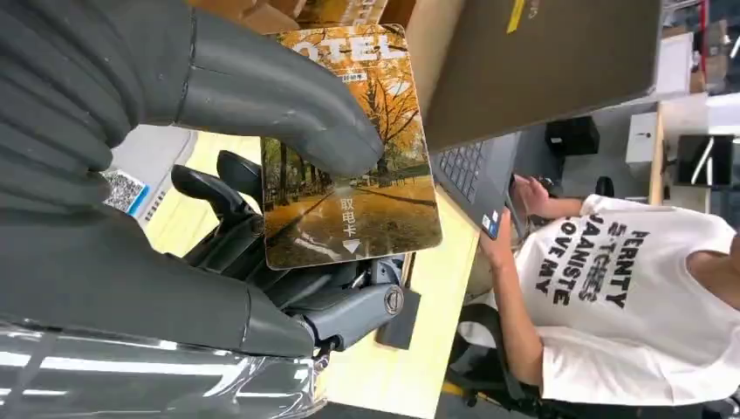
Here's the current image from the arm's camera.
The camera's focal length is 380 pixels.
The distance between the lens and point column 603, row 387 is 28 in.
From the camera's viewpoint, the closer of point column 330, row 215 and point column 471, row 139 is point column 330, row 215.
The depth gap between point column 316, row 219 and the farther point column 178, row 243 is 9 in.
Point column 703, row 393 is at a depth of 26 in.
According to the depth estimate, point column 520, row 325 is 31 in from the camera.
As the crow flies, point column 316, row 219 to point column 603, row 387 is 32 in.
